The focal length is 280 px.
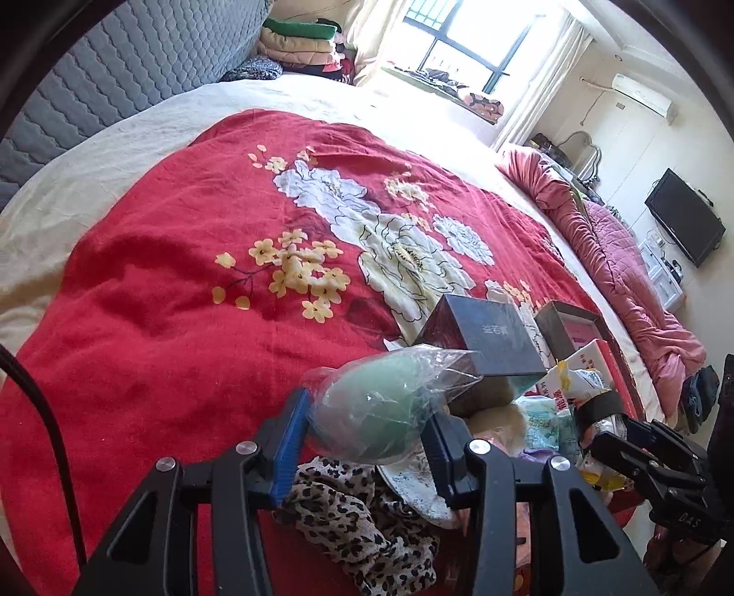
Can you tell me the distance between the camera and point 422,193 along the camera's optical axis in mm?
445

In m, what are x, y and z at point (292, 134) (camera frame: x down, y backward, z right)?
(-0.326, -0.401, -0.124)

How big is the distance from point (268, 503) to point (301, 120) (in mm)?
593

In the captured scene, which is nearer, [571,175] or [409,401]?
[409,401]

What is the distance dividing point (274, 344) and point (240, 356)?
1.03 inches

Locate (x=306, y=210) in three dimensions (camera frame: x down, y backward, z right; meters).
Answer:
(-0.123, -0.292, -0.064)

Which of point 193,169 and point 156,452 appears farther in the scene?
point 193,169

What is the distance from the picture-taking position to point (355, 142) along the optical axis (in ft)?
1.51

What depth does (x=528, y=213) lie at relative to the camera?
0.74 metres

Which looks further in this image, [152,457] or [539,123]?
[539,123]

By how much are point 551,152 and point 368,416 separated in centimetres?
365.9

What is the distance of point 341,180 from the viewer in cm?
37.9

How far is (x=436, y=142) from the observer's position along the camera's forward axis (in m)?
0.84

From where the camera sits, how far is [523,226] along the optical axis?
0.56 meters

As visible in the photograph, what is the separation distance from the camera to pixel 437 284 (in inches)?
11.71

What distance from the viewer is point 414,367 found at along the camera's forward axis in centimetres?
10.1

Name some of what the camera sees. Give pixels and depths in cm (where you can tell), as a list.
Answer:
- red floral blanket (161, 321): 15.9 cm
- leopard-print cloth (358, 514): 12.5 cm
- pink quilt (620, 257)

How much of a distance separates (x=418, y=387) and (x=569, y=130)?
391.0cm
